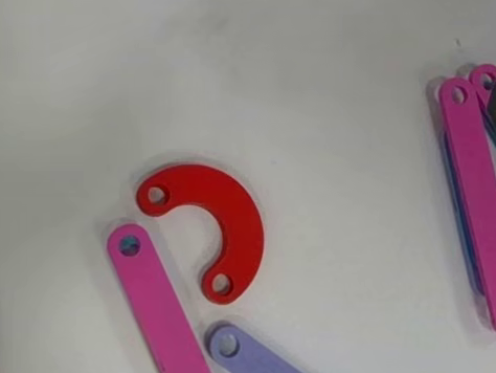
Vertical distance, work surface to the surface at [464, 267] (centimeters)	0.0
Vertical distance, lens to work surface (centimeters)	31.5
